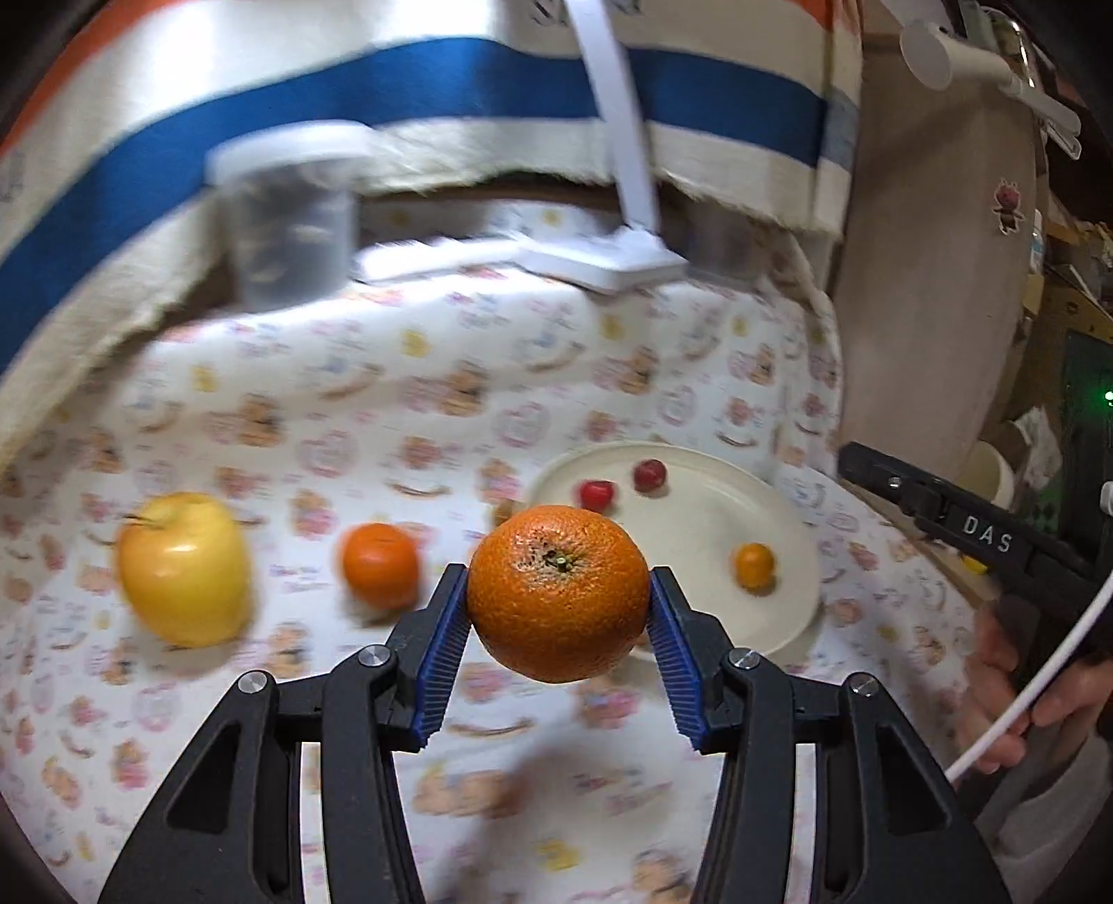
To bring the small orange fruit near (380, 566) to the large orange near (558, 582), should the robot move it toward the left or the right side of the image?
right
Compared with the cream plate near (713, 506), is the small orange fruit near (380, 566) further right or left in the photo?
left
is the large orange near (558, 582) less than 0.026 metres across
No
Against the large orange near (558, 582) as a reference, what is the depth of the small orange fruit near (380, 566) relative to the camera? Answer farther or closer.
farther
